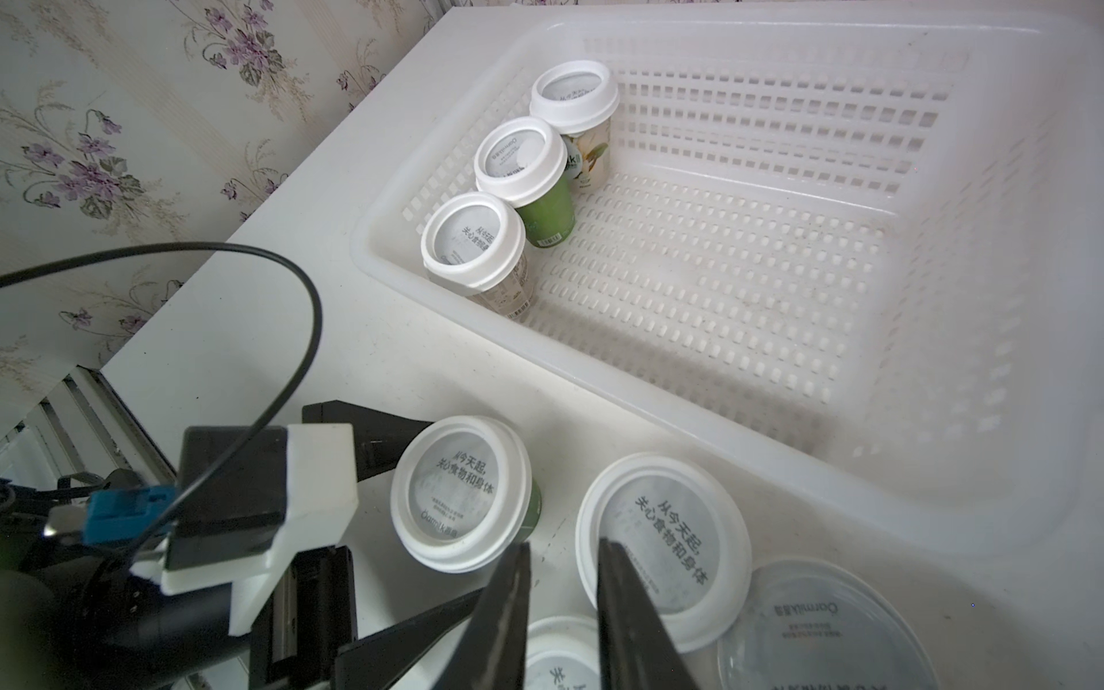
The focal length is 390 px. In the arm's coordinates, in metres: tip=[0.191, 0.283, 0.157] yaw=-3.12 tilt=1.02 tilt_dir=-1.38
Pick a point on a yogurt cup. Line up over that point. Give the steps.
Yogurt cup: pixel (657, 506)
Where the gripper would land: (626, 576)
Error right in the image: about 0.024 m
Error up in the image: about 0.024 m
Image right, in the arm's axes = (cos(yaw), sin(yaw)) = (cos(-3.12), sin(-3.12)) = (-1.000, -0.022)
Image up, in the arm's axes = (-sin(yaw), cos(yaw)) = (0.022, -1.000)
Move = error right * image right + error up * image up = 0.024 * (-1.000, -0.022) + 0.024 * (0.022, -1.000) = (-0.023, -0.025) m
Goal = tip + move = (0.191, 0.283) + (-0.023, -0.025) = (0.168, 0.258) m
Distance to move = sqrt((-0.023)^2 + (-0.025)^2) = 0.034 m
Lined up before the move (within 0.02 m)? 0.034 >= 0.02, so no
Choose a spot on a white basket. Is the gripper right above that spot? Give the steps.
White basket: pixel (825, 271)
Where the gripper would land: (626, 576)
Error right in the image: about 0.155 m
Error up in the image: about 0.177 m
Image right, in the arm's axes = (cos(yaw), sin(yaw)) = (cos(-3.12), sin(-3.12)) = (-1.000, -0.022)
Image up, in the arm's axes = (-sin(yaw), cos(yaw)) = (0.022, -1.000)
Move = error right * image right + error up * image up = 0.155 * (-1.000, -0.022) + 0.177 * (0.022, -1.000) = (-0.151, -0.180) m
Goal = tip + move = (0.191, 0.283) + (-0.151, -0.180) = (0.040, 0.103) m
Distance to move = sqrt((-0.151)^2 + (-0.180)^2) = 0.235 m
Lined up (within 0.02 m)? 0.235 >= 0.02, so no
